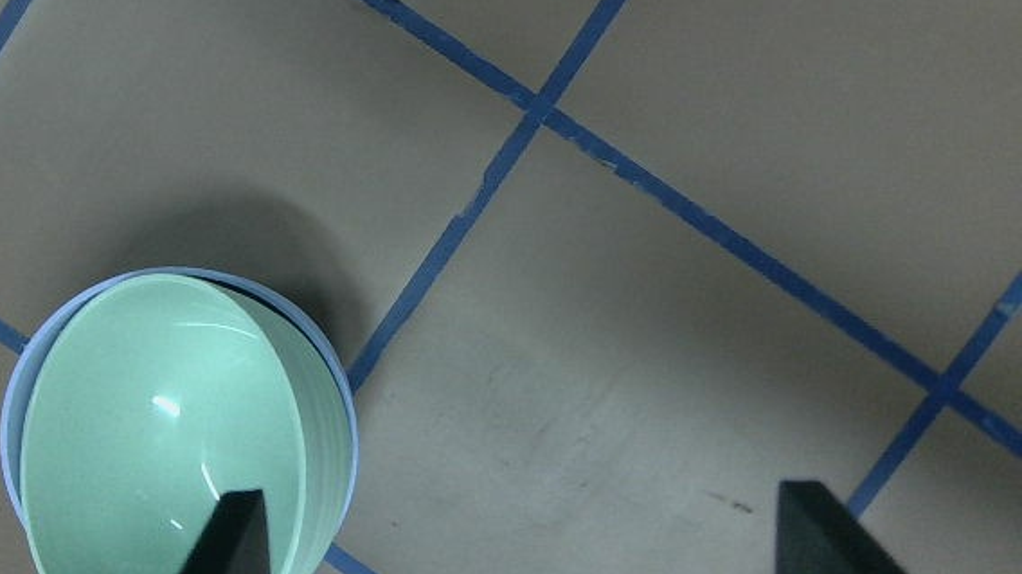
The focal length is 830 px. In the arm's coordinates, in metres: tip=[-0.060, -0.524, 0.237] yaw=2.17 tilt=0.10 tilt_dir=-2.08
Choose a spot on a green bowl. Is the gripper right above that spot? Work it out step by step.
Green bowl: pixel (171, 400)
Where the gripper would land: (504, 309)
Gap right in the picture ~ -0.163 m
Gap up in the picture ~ -0.041 m
Picture right, in the arm's axes = (cos(yaw), sin(yaw)) = (cos(2.17), sin(2.17)) = (-0.564, 0.826)
Picture up, in the arm's axes = (-sin(yaw), cos(yaw)) = (-0.826, -0.564)
Move = gap right * picture right + gap up * picture up = -0.163 * (-0.564, 0.826) + (-0.041) * (-0.826, -0.564) = (0.126, -0.112) m
New position = tip + move = (-0.060, -0.524) + (0.126, -0.112) = (0.066, -0.636) m
Distance to move = sqrt(0.126**2 + (-0.112)**2) = 0.169 m
Lined up (within 0.02 m)? 0.169 >= 0.02, so no
